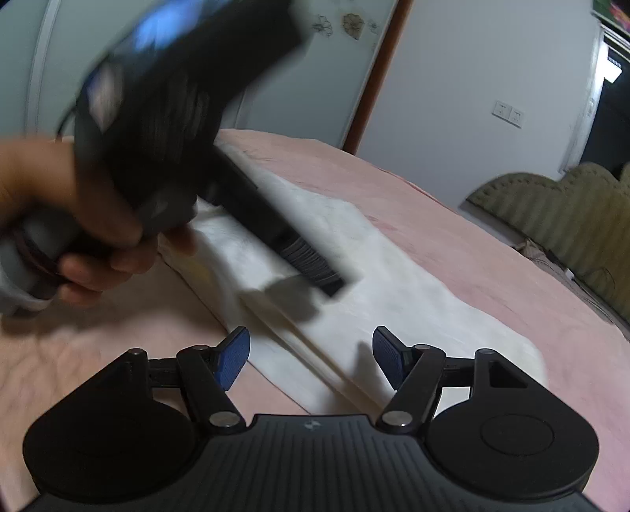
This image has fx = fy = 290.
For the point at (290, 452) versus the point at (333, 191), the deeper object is the point at (333, 191).
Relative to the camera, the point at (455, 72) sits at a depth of 122.7 centimeters.
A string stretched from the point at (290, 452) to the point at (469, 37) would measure 188.8 centimeters.
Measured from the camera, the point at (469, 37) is 110.0 centimeters away.
